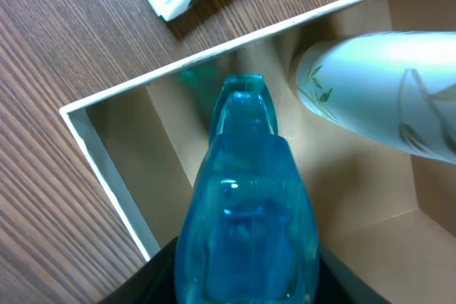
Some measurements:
With respect to the gripper, is the box near (415, 214) located on the left or on the right? Tell me briefly.
=> From what I can see, right.
How much farther forward along the tool axis is the box near (415, 214) than the fingertips? Tell me briefly.
=> About 12 centimetres along the axis.
What is the Euclidean distance from the gripper fingertips to the blue bottle near (247, 258)? Tell me briefly.
=> 3 centimetres in a straight line.
